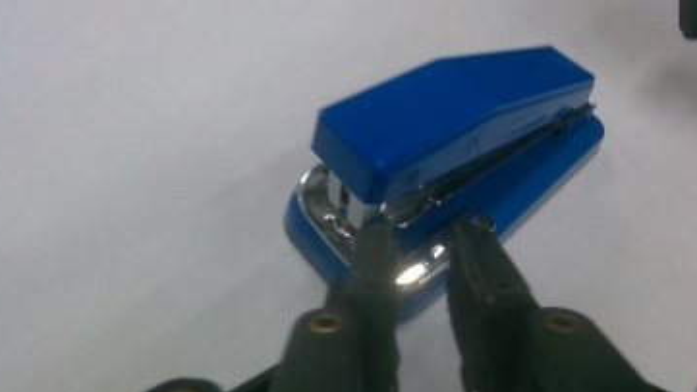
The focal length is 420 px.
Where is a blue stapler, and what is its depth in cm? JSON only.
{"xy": [452, 143], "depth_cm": 10.3}
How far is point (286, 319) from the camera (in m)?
0.125
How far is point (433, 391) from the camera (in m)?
0.120
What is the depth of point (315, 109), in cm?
17.4
